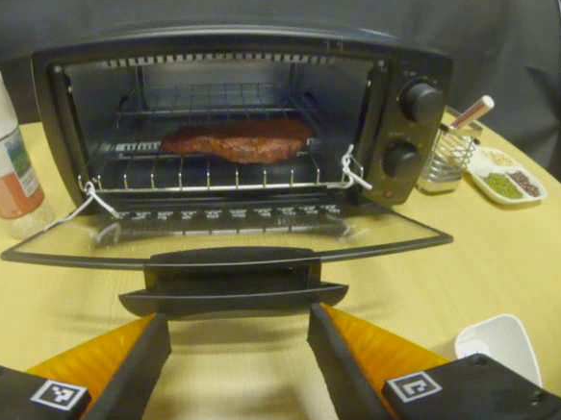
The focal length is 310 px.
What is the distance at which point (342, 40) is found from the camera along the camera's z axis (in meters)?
0.204

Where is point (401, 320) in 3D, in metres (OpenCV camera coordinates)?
(0.109, 0.110, 0.240)

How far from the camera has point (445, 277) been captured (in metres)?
0.278

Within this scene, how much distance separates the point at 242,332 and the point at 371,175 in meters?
0.204

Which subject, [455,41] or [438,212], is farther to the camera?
[455,41]

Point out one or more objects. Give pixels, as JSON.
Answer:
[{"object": "wire rack", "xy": [208, 169]}, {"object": "white bowl", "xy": [501, 344]}, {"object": "small wire basket", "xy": [450, 157]}, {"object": "electric oven", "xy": [242, 116]}]

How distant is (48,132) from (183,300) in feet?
0.689

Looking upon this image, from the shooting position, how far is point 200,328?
21.4cm

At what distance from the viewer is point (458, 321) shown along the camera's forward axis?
238 mm

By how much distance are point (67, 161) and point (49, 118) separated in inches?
1.99

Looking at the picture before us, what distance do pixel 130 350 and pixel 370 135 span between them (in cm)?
26.3

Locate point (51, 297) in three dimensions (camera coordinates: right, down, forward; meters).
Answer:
(-0.194, 0.095, 0.205)

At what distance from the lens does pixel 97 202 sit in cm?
25.3

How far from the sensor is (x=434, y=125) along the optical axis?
0.275 metres

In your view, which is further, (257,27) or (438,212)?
(438,212)

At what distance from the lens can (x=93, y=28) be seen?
385mm

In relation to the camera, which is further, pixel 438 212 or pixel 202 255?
pixel 438 212

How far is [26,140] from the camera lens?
1.347 feet
